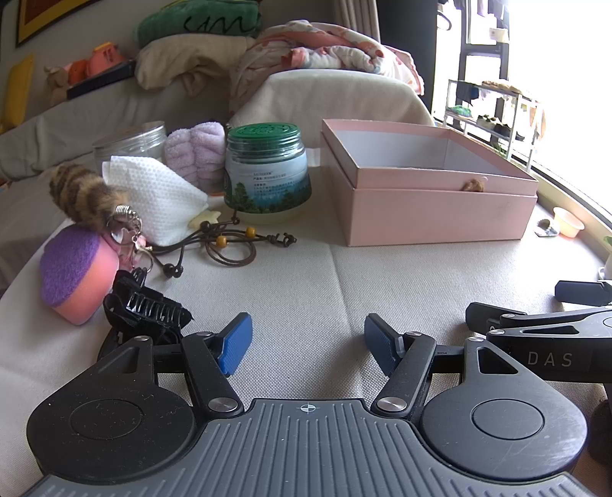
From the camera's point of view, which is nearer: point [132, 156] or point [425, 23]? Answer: point [132, 156]
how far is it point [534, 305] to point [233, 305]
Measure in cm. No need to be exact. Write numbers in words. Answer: twenty-three centimetres
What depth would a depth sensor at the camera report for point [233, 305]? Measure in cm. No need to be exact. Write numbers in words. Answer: eighteen centimetres
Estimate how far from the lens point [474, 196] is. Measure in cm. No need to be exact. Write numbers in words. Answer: twenty-one centimetres
